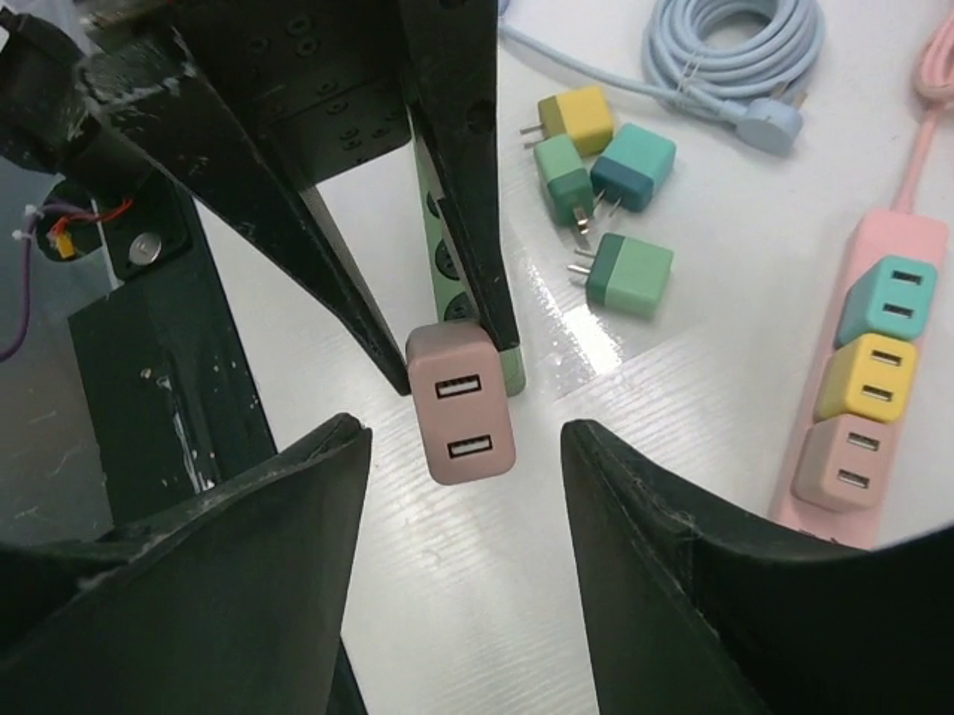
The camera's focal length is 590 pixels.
Operator: pos of the pink power strip relative to cam, x right, y down, z forward, in mm
Robot: [236, -69, 331]
